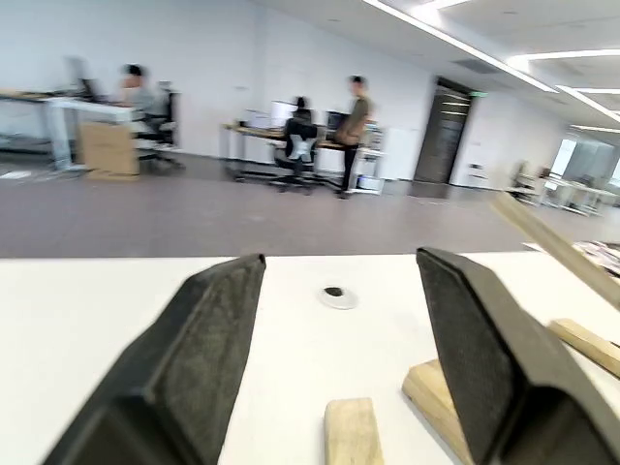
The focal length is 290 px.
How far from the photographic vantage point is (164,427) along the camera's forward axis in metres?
0.056

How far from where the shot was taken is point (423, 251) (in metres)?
0.090

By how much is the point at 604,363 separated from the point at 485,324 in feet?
1.580

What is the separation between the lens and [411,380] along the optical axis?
0.290 metres

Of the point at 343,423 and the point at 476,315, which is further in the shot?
the point at 343,423

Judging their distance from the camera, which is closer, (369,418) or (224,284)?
(224,284)

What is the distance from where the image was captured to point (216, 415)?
67mm

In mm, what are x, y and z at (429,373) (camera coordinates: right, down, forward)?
(100, 124, 289)

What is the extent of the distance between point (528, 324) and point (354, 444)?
0.210 meters

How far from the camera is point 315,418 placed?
0.861 feet

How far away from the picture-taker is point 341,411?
24.6cm

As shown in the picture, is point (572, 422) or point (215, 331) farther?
point (215, 331)

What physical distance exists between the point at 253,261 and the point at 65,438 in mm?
57

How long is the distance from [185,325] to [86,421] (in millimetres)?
20

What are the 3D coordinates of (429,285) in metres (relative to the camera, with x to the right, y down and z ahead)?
(0.030, 0.011, 0.085)

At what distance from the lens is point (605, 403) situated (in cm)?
4.5

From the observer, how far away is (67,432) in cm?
4.6

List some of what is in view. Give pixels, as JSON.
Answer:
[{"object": "ceiling strip lights", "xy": [464, 46]}]
